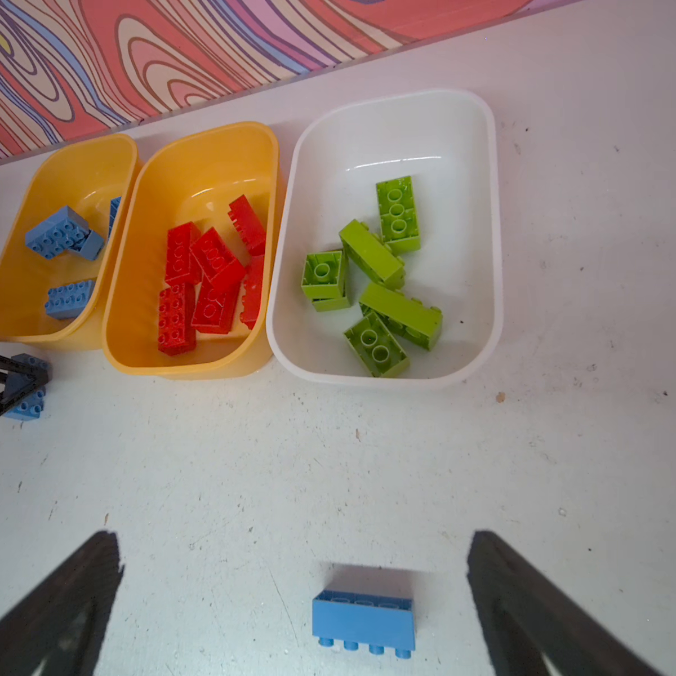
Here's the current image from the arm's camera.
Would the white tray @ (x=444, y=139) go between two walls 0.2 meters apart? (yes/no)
yes
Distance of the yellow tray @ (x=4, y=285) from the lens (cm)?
Somewhere near 43.7 centimeters.
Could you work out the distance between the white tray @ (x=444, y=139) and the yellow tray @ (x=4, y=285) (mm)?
About 492 millimeters.
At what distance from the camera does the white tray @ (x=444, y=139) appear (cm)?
Estimated at 35.0 centimeters.
